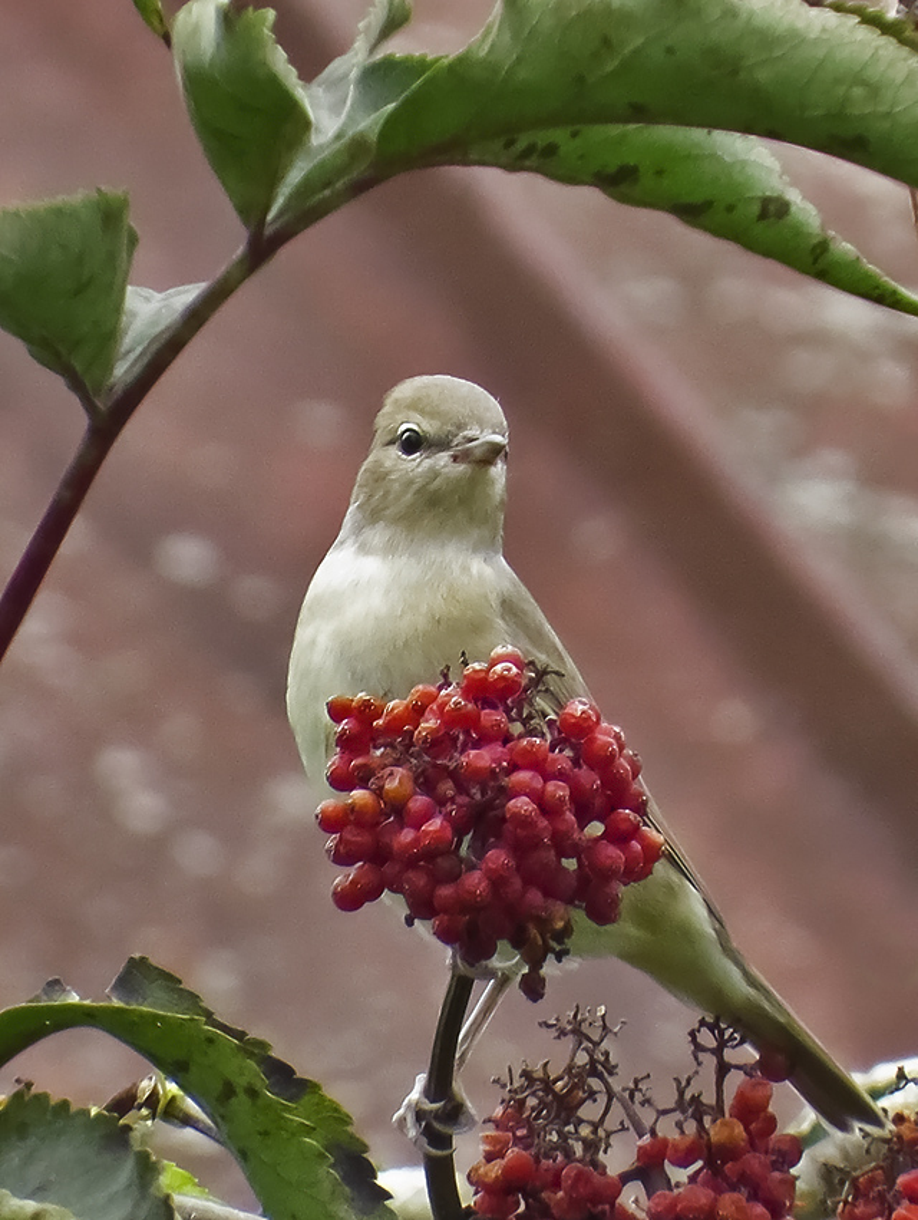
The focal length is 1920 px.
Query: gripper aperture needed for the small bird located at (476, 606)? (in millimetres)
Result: 44
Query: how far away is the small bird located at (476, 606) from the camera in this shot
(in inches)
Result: 11.9
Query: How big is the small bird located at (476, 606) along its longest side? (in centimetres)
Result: 12.8
